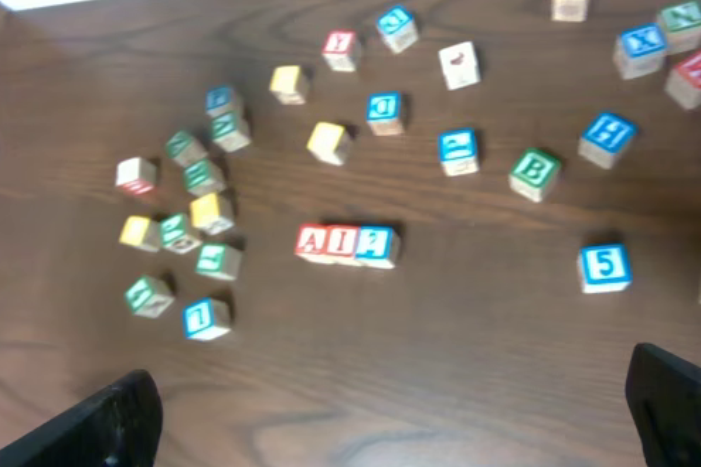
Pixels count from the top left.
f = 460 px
What's the green cube at (536,170)'s width? -> 3.4 cm
Jaw opening for the blue-lettered block at (608,135)? -> 3.2 cm
What distance is there between the green cube at (536,170) and the plain engraved block at (149,295)? -> 39.2 cm
